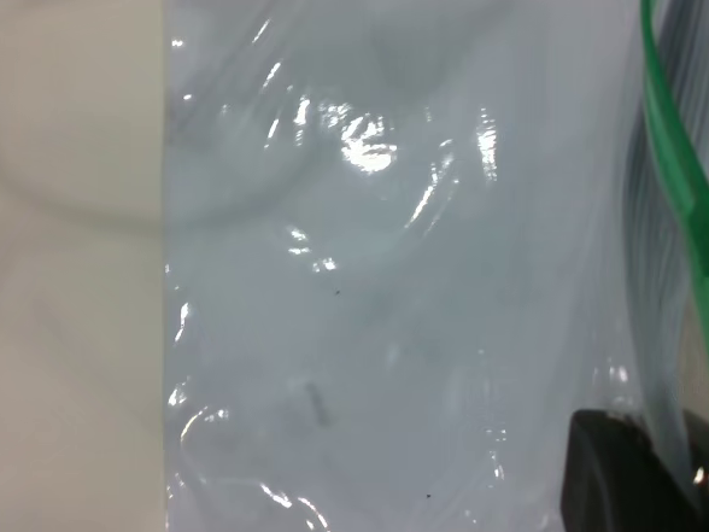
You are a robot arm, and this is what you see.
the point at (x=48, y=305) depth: 11.1 in
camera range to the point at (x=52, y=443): 10.6 in
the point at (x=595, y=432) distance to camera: 4.6 in
